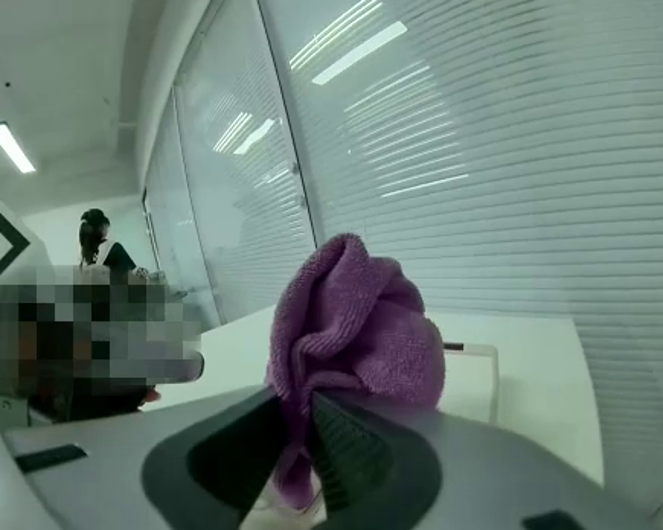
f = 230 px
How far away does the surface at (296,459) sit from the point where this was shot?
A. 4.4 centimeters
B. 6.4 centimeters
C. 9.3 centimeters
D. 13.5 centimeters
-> C. 9.3 centimeters
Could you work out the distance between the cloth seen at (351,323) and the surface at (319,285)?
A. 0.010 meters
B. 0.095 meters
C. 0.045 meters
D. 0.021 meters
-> D. 0.021 meters
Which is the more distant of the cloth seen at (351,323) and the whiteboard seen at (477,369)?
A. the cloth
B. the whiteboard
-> B. the whiteboard
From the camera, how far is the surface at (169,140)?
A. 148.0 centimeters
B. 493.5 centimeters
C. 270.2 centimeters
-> A. 148.0 centimeters
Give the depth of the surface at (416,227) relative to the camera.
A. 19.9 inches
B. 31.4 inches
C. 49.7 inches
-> A. 19.9 inches
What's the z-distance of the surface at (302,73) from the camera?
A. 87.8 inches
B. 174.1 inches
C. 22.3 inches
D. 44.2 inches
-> C. 22.3 inches
